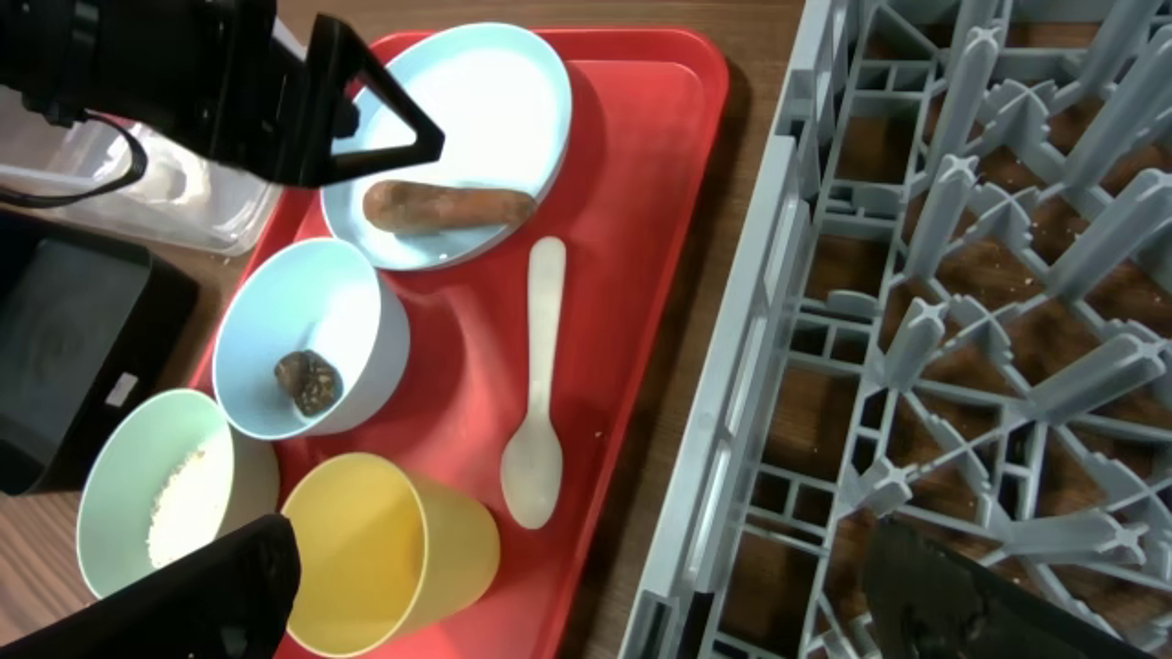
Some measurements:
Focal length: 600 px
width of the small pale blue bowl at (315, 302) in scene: 11.5 centimeters
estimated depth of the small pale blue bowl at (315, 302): 37.1 centimeters
